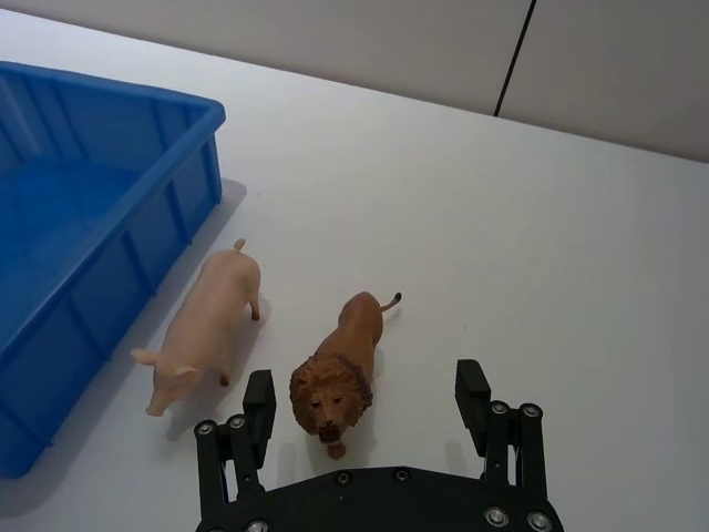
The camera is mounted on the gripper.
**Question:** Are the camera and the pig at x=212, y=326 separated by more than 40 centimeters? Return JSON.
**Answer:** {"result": false}

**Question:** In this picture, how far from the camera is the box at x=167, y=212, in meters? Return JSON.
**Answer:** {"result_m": 0.263}

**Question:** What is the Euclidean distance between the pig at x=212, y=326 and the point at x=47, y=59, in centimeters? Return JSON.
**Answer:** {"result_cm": 44.9}

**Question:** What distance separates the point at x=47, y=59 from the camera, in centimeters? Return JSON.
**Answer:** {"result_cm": 46.8}

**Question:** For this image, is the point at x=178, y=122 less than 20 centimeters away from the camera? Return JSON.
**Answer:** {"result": false}

